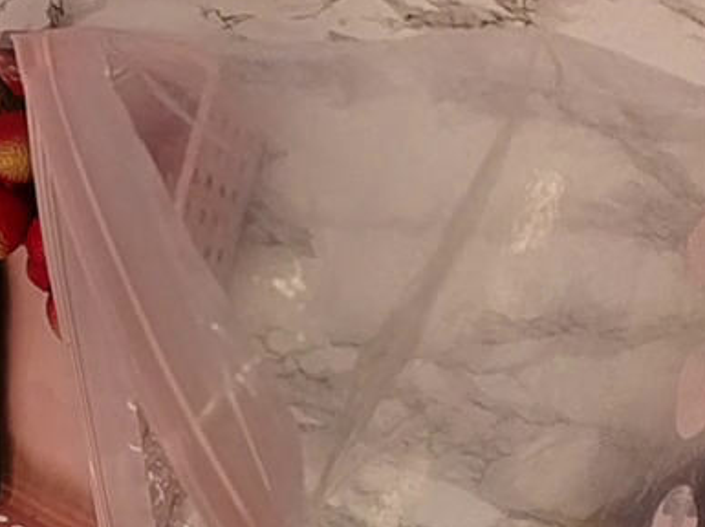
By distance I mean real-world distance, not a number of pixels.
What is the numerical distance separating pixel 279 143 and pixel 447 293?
0.120m

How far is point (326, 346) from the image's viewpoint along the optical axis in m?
0.318

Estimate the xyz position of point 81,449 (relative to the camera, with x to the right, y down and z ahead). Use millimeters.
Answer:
(-157, 111, 337)

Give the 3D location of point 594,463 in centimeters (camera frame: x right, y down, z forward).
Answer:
(11.9, 9.5, 28.2)

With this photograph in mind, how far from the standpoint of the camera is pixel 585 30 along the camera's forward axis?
1.004 ft

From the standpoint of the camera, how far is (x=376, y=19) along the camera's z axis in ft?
1.091

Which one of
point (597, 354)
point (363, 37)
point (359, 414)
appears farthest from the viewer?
point (363, 37)

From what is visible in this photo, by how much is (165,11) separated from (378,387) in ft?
0.855

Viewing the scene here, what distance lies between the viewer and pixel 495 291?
30.3 centimetres

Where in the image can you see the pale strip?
(140, 299)

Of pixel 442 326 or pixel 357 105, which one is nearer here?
pixel 442 326

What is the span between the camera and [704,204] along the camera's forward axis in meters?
0.284

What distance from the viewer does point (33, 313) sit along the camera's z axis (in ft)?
1.159

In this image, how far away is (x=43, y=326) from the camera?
13.79 inches

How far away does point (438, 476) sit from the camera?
0.298 m

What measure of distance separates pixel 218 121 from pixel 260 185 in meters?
0.042

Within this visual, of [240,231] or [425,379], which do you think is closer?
[425,379]

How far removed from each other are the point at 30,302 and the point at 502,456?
0.287m
